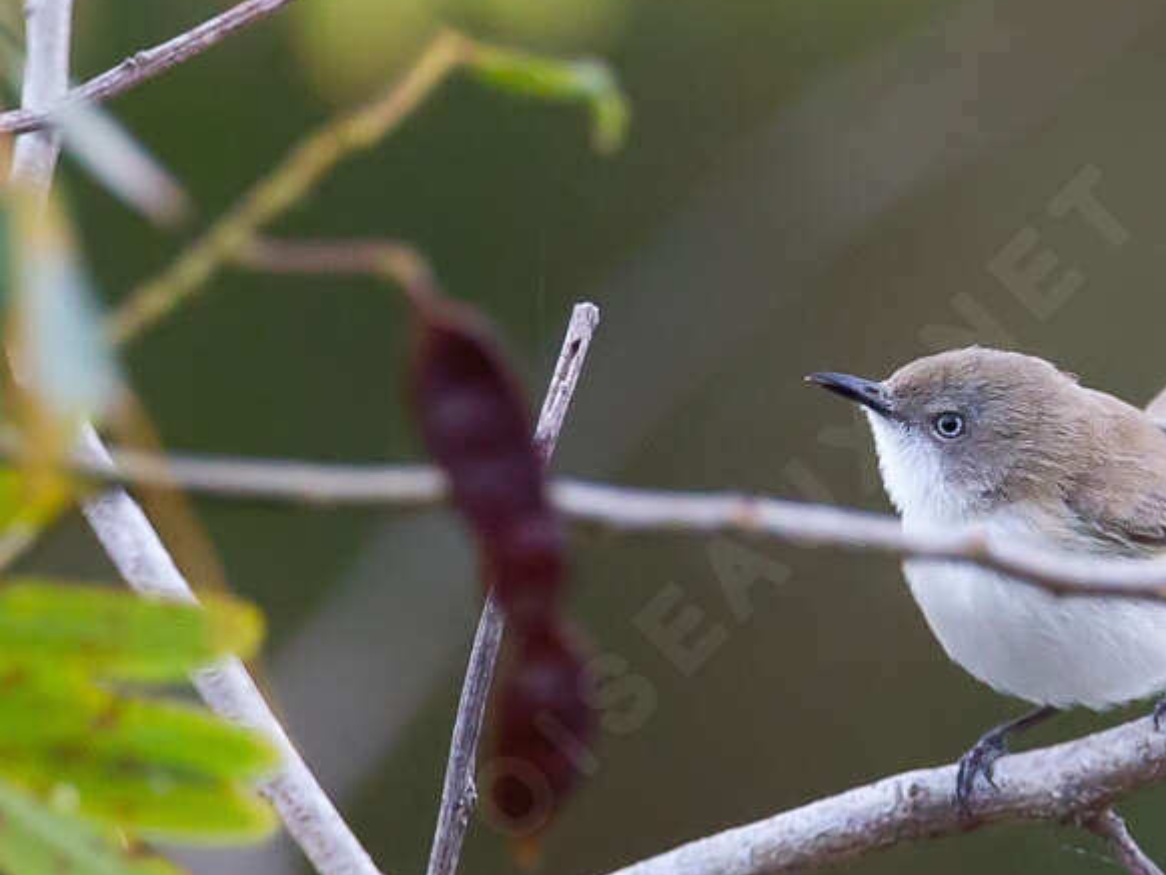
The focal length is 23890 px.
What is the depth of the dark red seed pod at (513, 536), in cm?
144.0
